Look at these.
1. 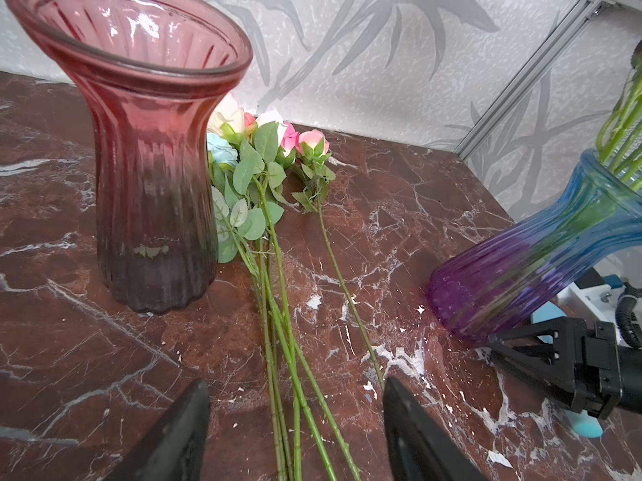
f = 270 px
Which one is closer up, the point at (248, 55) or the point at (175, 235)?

point at (248, 55)

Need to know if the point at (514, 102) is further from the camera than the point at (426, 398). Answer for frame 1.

Yep.

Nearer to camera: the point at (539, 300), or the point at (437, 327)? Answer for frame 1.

point at (539, 300)

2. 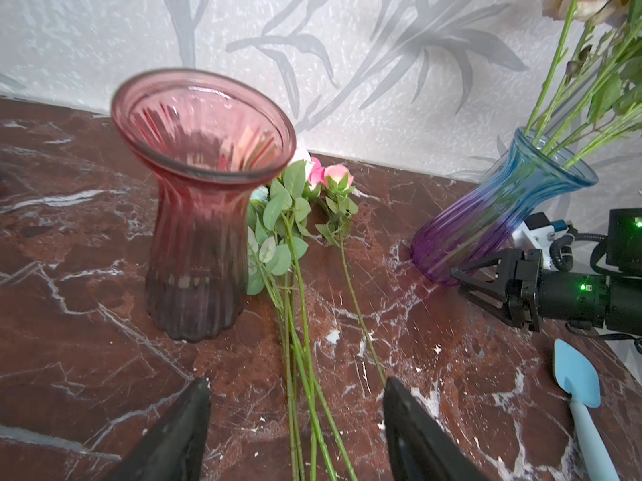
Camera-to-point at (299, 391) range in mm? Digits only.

288

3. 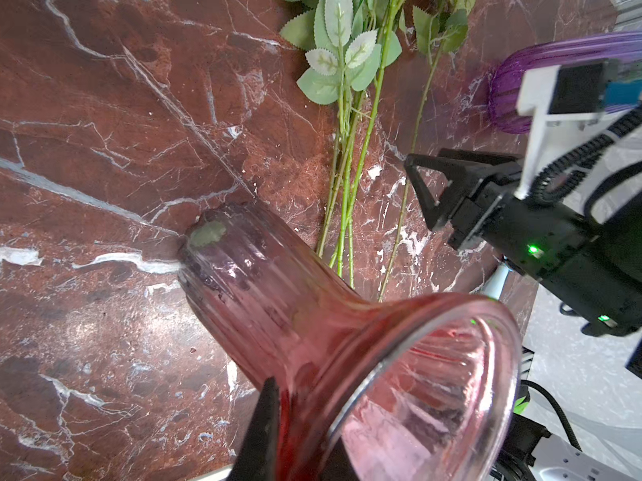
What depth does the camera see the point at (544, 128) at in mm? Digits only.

221

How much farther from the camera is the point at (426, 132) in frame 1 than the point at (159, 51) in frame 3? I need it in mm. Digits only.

564

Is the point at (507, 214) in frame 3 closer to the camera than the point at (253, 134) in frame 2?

Nope.

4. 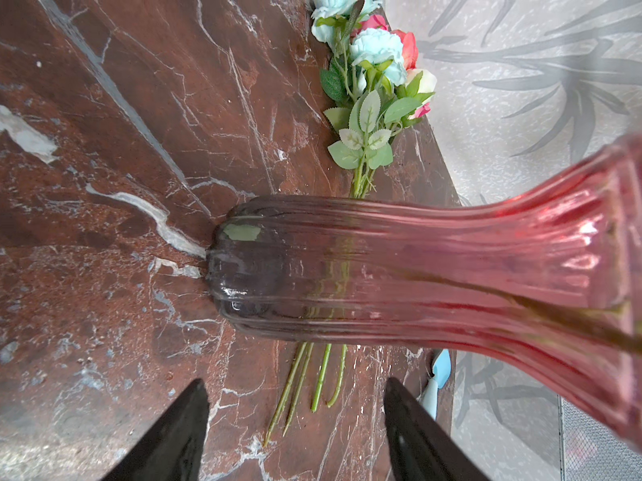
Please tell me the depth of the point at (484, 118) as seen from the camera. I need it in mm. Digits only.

646

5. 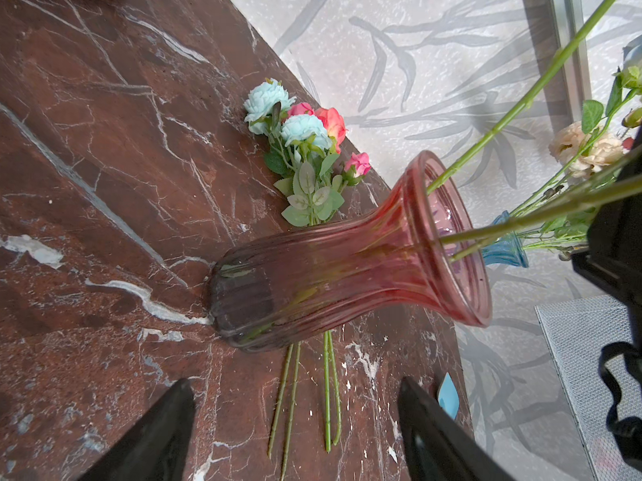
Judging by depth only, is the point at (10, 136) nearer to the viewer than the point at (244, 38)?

Yep.

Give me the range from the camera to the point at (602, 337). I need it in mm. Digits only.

642

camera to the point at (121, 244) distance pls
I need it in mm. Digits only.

211

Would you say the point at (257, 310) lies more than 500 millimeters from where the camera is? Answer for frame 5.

Nope.

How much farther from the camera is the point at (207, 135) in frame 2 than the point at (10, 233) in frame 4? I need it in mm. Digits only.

67

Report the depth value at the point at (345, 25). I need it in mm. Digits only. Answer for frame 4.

296

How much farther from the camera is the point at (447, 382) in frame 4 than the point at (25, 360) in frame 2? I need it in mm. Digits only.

484

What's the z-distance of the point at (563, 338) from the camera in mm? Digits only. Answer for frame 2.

517

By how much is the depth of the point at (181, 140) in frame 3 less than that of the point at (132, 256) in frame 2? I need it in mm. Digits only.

86

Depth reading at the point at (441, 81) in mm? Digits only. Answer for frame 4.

593

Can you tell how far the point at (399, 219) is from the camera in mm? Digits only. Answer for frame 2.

549

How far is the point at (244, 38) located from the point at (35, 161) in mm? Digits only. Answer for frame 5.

373

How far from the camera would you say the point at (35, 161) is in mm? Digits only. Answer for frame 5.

181

